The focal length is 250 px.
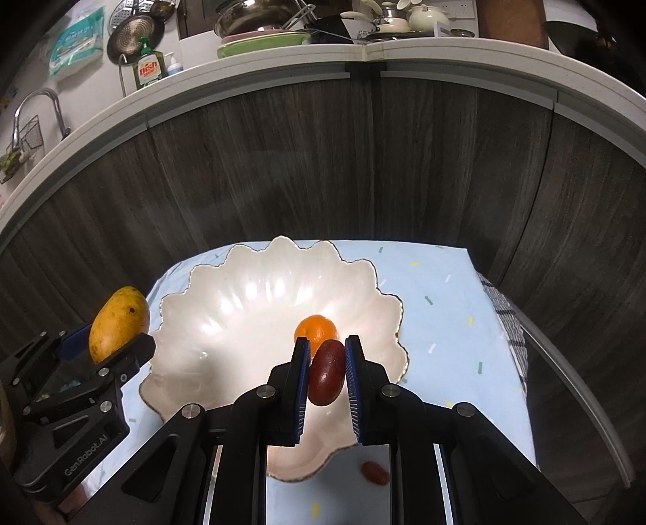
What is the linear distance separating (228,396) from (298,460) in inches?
4.58

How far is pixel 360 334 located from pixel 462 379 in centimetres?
12.8

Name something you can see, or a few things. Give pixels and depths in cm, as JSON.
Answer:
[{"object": "counter", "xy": [444, 307], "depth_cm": 29.5}]

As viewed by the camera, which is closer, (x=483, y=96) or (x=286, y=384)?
(x=286, y=384)

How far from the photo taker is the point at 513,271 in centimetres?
31.2

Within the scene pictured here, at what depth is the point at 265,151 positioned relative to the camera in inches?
16.52

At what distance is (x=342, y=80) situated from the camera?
0.381 meters

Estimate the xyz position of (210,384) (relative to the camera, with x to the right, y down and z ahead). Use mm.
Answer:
(-135, 123, 247)

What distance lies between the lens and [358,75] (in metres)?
0.383

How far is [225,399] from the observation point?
235mm

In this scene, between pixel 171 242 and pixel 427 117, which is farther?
pixel 171 242

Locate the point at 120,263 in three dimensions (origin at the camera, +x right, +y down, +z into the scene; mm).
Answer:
(-436, -31, 391)

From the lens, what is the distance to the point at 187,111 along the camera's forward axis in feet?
0.985

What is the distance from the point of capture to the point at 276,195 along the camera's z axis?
491mm

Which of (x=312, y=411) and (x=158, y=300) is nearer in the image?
(x=312, y=411)

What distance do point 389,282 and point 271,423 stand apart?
297 mm

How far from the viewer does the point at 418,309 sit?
11.86 inches
